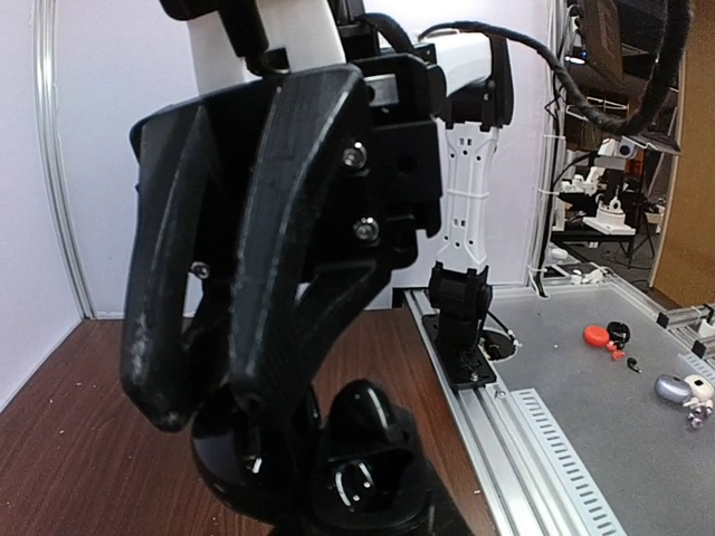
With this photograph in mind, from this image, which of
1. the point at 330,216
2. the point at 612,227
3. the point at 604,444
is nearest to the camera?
the point at 330,216

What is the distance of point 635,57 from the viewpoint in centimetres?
350.7

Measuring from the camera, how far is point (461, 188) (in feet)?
1.480

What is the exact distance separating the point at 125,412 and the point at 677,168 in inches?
134.09

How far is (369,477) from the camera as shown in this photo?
0.070m

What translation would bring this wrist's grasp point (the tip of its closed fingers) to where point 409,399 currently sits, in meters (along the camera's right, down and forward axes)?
(0.055, 0.106, 0.388)

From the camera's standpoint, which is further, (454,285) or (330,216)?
(454,285)

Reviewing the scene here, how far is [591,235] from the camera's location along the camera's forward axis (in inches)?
44.40

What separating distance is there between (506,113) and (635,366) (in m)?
0.442

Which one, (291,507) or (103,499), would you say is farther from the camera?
(103,499)

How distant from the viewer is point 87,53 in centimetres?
50.2

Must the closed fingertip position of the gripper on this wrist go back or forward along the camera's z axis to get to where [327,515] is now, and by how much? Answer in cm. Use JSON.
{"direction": "back", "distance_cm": 3.0}

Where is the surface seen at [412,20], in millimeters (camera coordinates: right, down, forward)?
(80, -457, 554)

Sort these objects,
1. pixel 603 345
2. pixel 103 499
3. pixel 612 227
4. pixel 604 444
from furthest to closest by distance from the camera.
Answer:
pixel 612 227, pixel 603 345, pixel 604 444, pixel 103 499

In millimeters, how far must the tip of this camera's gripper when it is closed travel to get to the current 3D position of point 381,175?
84

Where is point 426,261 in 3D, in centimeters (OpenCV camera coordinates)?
(12.0, -3.6, 76.2)

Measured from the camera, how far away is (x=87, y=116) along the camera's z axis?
555 millimetres

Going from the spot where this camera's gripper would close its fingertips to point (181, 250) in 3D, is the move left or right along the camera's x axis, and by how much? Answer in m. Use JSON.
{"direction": "left", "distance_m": 0.037}

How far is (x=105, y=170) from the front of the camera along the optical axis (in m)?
0.604

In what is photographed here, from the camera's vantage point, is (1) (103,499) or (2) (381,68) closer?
(2) (381,68)

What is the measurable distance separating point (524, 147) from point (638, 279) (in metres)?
2.805

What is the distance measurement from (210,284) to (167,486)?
1.198 feet

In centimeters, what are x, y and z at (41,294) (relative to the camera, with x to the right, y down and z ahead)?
(-64.8, 2.9, 55.5)

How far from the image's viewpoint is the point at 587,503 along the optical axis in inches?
11.85

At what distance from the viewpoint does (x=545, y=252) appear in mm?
745

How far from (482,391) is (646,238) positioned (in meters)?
4.203

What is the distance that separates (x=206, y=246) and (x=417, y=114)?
0.072 metres
